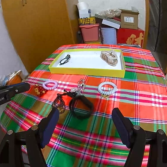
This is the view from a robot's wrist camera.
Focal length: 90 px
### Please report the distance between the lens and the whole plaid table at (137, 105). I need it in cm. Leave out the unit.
20.7

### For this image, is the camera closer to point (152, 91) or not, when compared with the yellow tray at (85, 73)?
Yes.

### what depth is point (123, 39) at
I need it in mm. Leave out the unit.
1028

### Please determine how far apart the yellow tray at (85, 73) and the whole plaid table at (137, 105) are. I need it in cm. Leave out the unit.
19.5

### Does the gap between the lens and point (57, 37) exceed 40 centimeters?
Yes.

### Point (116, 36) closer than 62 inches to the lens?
Yes.

